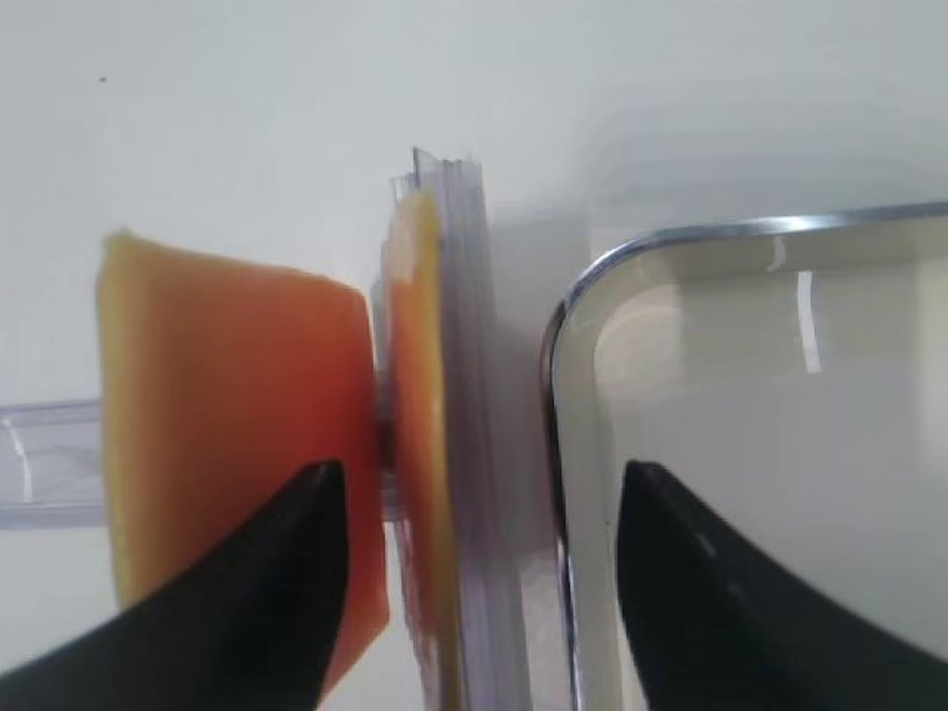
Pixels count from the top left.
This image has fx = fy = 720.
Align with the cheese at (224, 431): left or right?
Left.
